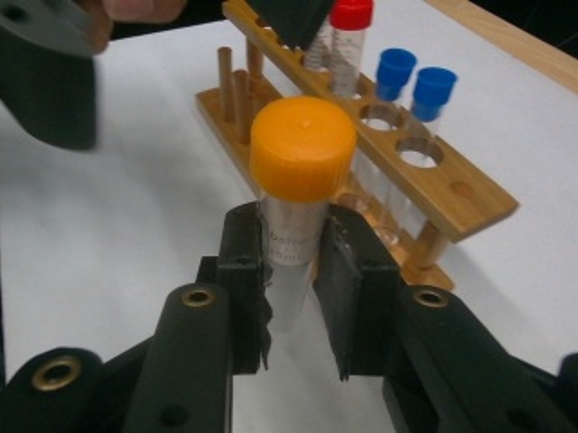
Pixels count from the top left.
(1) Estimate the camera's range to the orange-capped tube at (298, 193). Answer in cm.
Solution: Roughly 6.8 centimeters from the viewpoint.
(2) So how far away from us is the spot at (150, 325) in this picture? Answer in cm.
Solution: It's about 21.7 centimeters away.
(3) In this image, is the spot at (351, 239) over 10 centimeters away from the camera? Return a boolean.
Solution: false
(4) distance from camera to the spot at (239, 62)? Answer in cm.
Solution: The depth is 40.3 centimeters.
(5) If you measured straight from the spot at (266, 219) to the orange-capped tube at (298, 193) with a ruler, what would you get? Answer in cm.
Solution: Somewhere around 1.5 centimeters.
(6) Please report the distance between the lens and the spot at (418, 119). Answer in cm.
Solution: Around 18.4 centimeters.
